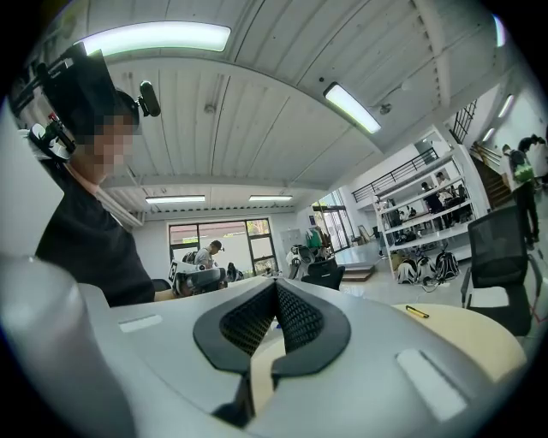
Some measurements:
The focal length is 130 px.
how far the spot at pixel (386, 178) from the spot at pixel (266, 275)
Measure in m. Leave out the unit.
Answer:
8.218
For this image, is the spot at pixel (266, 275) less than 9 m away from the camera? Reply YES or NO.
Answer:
YES
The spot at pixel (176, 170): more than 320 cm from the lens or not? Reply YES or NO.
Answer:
NO
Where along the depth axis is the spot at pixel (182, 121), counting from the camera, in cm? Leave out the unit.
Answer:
116.4
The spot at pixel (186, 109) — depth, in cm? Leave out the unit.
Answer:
104.2
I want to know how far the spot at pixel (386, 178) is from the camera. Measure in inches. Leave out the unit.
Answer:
236.3
